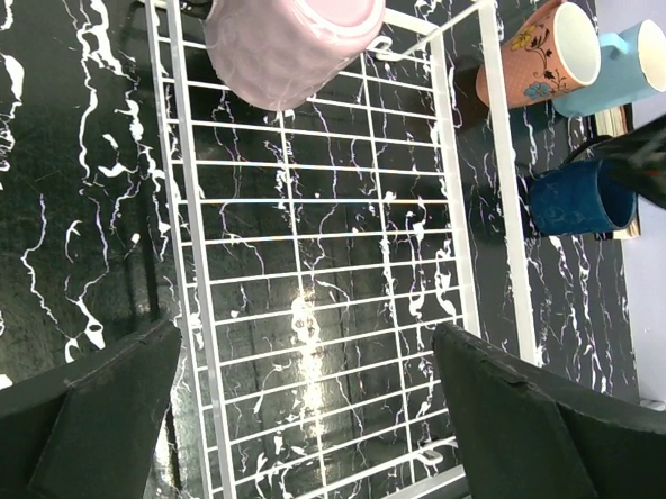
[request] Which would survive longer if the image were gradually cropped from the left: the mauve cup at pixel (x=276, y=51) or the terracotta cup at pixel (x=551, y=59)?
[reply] the terracotta cup
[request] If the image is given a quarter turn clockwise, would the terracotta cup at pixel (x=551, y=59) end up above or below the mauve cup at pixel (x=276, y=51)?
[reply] below
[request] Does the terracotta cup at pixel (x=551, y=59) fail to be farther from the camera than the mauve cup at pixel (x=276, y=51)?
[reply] no
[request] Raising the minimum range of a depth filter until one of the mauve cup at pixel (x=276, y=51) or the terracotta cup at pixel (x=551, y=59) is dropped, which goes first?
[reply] the mauve cup
